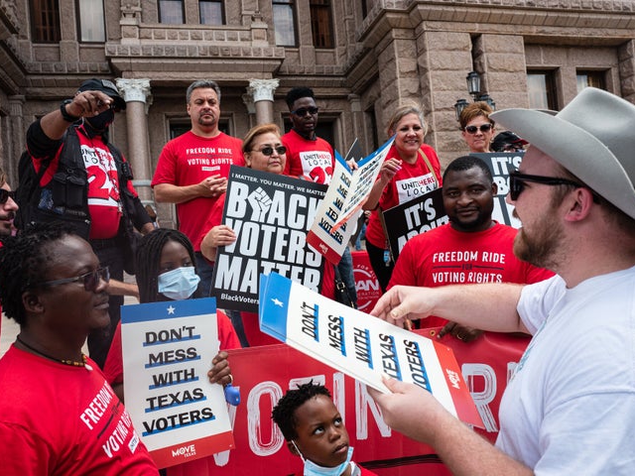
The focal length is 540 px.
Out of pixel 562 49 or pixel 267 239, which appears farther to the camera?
pixel 562 49

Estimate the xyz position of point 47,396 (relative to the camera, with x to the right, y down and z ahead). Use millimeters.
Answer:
(-764, 448, 1559)

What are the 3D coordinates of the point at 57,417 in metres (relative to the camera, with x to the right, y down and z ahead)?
(-0.72, 0.50, 1.53)

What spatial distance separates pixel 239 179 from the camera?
11.2 feet

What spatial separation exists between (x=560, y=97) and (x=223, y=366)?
43.6 ft

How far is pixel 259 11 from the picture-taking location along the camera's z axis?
16.8m

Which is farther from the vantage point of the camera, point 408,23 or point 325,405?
point 408,23

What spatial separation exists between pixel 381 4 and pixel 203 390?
1139cm

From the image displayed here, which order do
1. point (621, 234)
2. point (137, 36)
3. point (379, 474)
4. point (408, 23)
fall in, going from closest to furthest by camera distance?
point (621, 234)
point (379, 474)
point (408, 23)
point (137, 36)

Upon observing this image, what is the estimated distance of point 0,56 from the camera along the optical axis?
13143 millimetres

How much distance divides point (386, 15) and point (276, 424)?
1098cm

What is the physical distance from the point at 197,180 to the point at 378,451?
9.05 feet

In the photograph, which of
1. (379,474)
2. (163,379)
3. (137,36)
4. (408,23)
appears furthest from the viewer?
(137,36)

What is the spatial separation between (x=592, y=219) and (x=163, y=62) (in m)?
15.4

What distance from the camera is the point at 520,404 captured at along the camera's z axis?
4.33 feet

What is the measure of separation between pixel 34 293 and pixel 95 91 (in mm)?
1700

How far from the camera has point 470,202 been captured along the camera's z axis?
313cm

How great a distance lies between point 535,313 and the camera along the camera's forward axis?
1859 millimetres

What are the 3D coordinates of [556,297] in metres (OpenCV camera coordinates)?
(0.78, 0.20, 1.76)

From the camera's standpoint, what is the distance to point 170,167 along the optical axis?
15.0ft

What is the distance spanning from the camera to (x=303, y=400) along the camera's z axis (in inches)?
98.1

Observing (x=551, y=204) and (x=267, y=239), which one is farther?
(x=267, y=239)

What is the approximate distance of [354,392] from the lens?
2.76 meters
